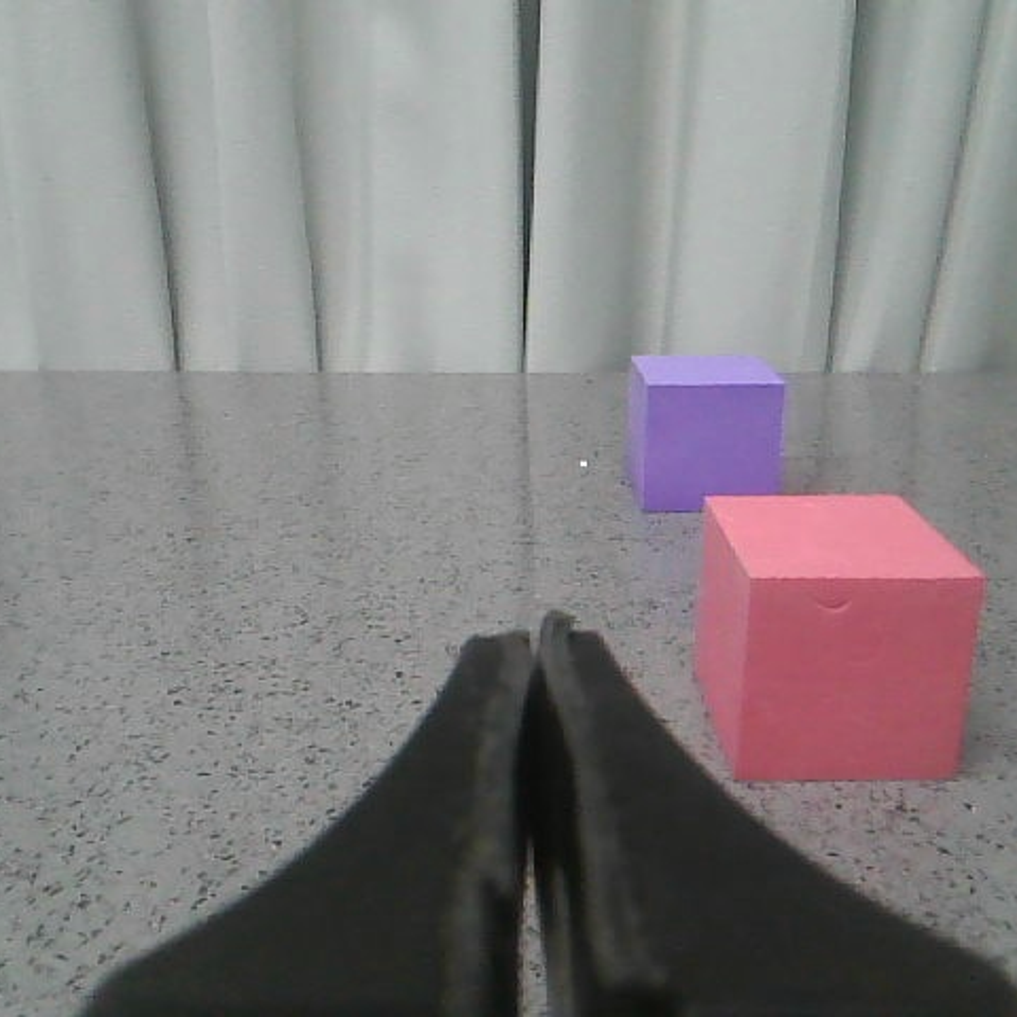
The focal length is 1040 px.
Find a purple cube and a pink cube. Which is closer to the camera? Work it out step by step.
Purple cube: pixel (706, 414), depth ≈ 45.9 cm
Pink cube: pixel (837, 613), depth ≈ 27.1 cm
Depths: 27.1 < 45.9
Closer: pink cube
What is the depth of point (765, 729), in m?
0.282
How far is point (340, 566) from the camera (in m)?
0.417
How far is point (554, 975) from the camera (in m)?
0.118
